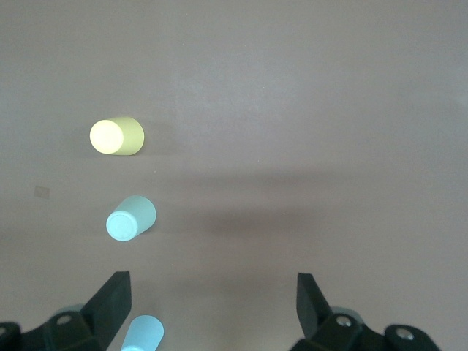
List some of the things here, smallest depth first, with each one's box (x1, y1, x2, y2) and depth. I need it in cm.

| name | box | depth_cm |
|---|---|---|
| yellow cup | [90, 116, 144, 156] | 47.0 |
| light blue cup | [106, 195, 156, 241] | 50.3 |
| light blue cup | [121, 315, 164, 351] | 57.2 |

